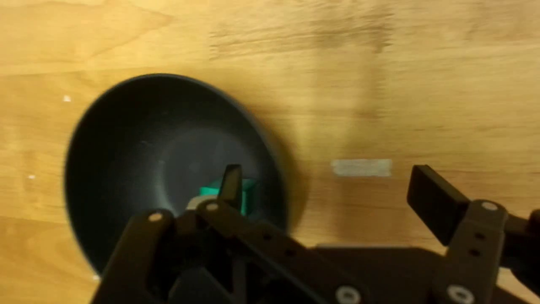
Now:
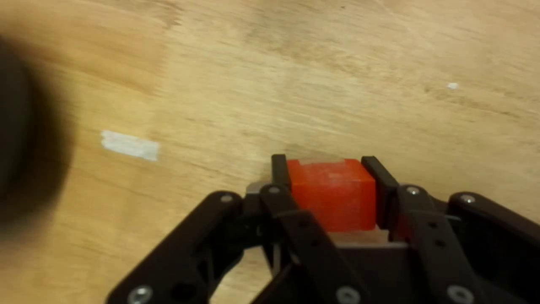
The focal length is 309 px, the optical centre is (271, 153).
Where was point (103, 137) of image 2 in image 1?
[333, 167]
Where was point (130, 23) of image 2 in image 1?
[337, 57]
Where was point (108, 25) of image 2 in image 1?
[314, 65]
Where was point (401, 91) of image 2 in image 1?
out of view
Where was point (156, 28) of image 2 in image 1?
[364, 54]
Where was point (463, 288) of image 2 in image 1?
on the gripper
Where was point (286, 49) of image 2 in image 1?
[516, 35]
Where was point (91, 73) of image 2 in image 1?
[309, 112]
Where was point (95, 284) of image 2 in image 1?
hidden
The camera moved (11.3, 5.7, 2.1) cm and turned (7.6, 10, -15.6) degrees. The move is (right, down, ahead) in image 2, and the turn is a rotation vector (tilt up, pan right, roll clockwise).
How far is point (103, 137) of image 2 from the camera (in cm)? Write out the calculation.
Same point in image 1: (333, 167)
Lens distortion: small
With the camera's turn undone = (333, 167) rotated by (-7.6, -10, 15.6) degrees = (268, 217)
Disparity in x = 268 - 103 = 165 px
Pixels from centre = 268 - 271 = -3 px
Depth = (focal length * move right - pixels from centre * move ahead) / disparity = (309 * 11.3 - (-3) * 2.1) / 165 = (3491.7 - (-6.3)) / 165 = 3498 / 165 = 21.2 cm
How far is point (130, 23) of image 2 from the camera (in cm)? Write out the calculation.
Same point in image 1: (337, 57)
Lens distortion: small
With the camera's turn undone = (337, 57) rotated by (-7.6, -10, 15.6) degrees = (298, 115)
Disparity in x = 298 - 130 = 168 px
Pixels from centre = 298 - 271 = 27 px
Depth = (focal length * move right - pixels from centre * move ahead) / disparity = (309 * 11.3 - 27 * 2.1) / 168 = (3491.7 - 56.7) / 168 = 3435 / 168 = 20.4 cm
